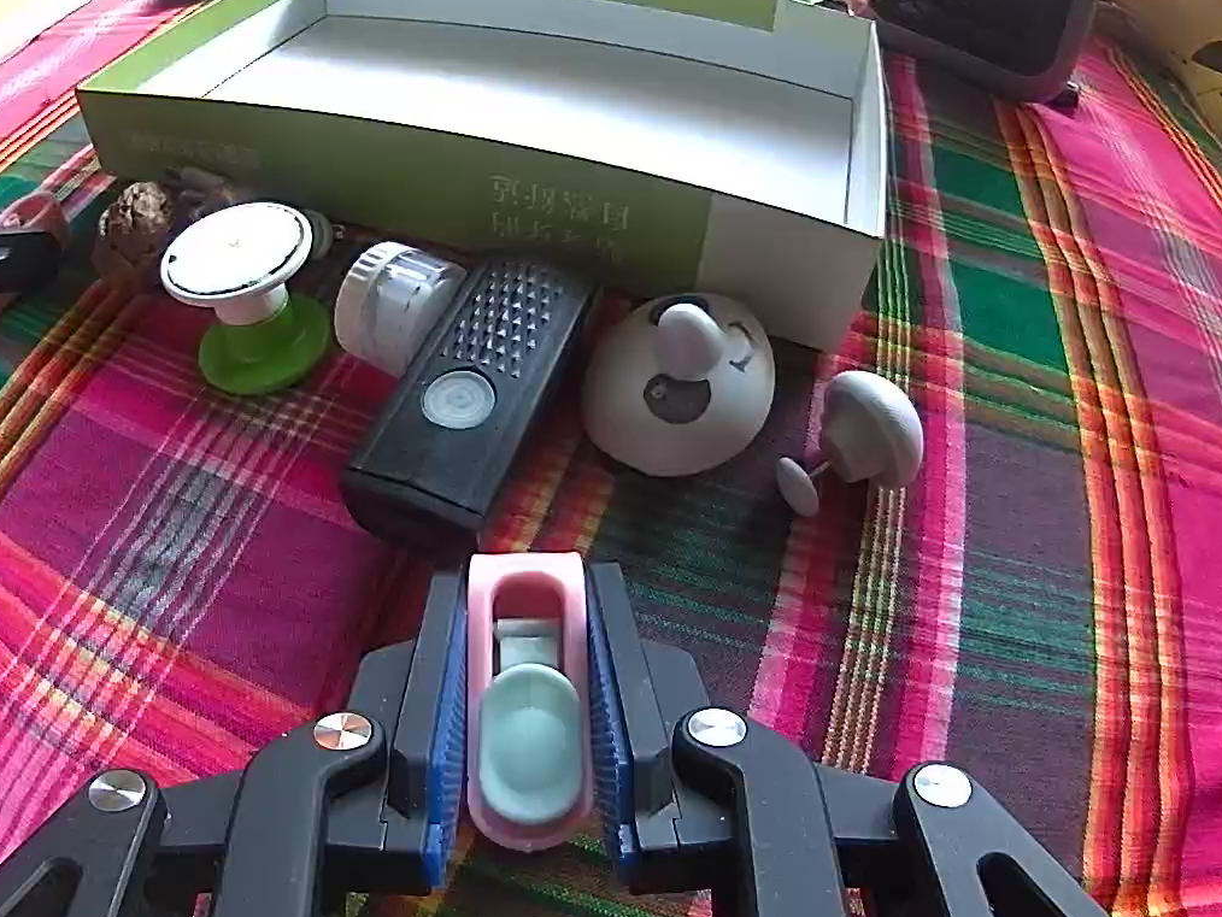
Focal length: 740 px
**Question:** If this photo were rotated a quarter turn clockwise, would the black remote end up above or below the green-footed disc?
**Answer:** below

**Question:** To get the black remote sliding away from the green-footed disc, which side of it do I hit, left or right, camera view?
**Answer:** left

